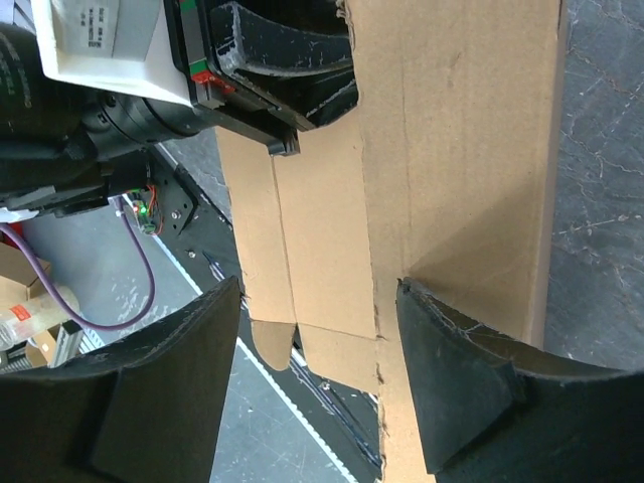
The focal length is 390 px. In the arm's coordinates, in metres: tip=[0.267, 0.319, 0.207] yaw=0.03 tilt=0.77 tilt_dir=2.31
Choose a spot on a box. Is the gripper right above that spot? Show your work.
Box: at (428, 185)
Where the gripper would land: (451, 195)
Gap right in the picture ≈ 0.032 m (measured parallel to the ground, though from here the point appears left of the landing spot)
Gap up in the picture ≈ 0.038 m
Picture right, in the arm's axes = (cos(yaw), sin(yaw)) = (cos(0.03), sin(0.03)) = (1.000, 0.030)
Picture up, in the arm's axes = (-sin(yaw), cos(yaw)) = (-0.030, 1.000)
Move = gap right * picture right + gap up * picture up = 0.032 * (1.000, 0.030) + 0.038 * (-0.030, 1.000) = (0.031, 0.039) m
Goal = tip + move = (0.267, 0.319) + (0.031, 0.039) = (0.298, 0.358) m
Length of the move = sqrt(0.031^2 + 0.039^2) = 0.050 m
Lined up (within 0.02 m)? 0.050 >= 0.02, so no
